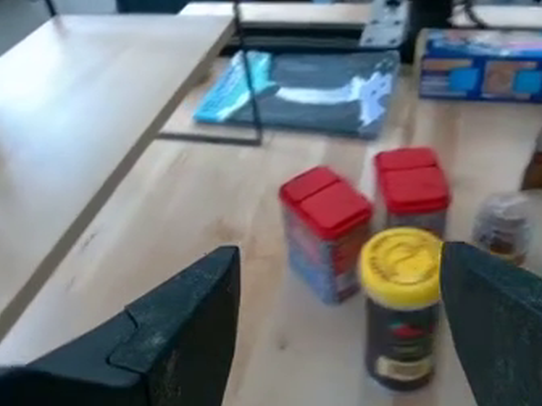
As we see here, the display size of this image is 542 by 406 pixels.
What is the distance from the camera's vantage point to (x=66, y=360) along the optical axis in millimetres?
62

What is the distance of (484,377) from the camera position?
8.7 cm

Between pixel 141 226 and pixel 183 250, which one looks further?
pixel 141 226

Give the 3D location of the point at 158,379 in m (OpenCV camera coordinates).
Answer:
(-0.013, 0.021, 0.062)

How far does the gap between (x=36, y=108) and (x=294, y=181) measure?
0.651 ft

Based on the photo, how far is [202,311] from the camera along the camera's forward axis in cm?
7.8

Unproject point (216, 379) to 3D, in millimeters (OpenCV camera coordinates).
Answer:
(-9, 29, 88)

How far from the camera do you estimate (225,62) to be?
0.714m

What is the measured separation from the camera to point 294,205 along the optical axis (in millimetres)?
371

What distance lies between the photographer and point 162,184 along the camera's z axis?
0.538 m

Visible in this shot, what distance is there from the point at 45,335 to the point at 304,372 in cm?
20.5

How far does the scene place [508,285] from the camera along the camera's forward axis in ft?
0.265

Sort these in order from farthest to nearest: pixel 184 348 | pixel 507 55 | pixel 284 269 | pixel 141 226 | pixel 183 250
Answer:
1. pixel 507 55
2. pixel 141 226
3. pixel 183 250
4. pixel 284 269
5. pixel 184 348

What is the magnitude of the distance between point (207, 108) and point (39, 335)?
1.031ft

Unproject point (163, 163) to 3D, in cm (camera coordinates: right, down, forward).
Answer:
(-11.5, -4.3, 56.4)

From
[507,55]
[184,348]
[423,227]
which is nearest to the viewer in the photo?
[184,348]

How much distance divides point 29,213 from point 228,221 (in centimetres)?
21.0

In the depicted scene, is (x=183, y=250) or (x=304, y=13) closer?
(x=183, y=250)

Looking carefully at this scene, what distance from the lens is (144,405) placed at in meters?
0.058

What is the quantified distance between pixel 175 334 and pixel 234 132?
1.734ft

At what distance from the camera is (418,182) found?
1.209ft

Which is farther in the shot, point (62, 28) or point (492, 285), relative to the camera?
point (62, 28)

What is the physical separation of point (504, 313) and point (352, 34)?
26.42 inches
